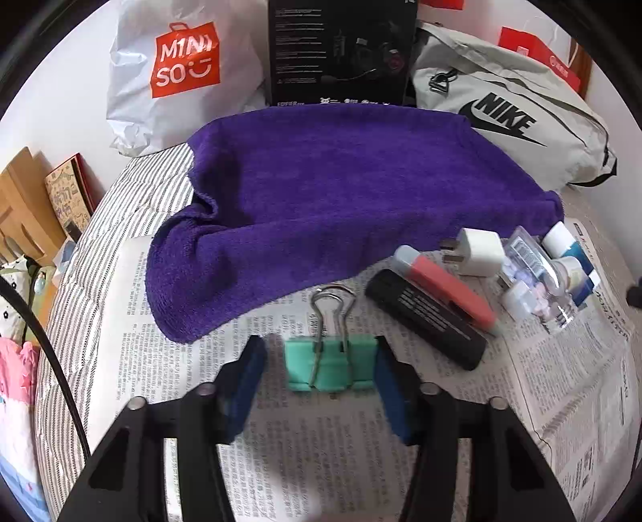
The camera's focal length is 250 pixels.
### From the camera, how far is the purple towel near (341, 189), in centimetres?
19.0 centimetres.

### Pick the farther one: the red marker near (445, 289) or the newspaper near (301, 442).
The red marker.

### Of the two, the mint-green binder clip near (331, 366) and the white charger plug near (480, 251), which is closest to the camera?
The mint-green binder clip.

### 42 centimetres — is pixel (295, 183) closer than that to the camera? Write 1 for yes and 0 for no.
1

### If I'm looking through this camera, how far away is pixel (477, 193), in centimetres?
20.1 centimetres.

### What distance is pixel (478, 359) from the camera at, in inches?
4.3 inches.

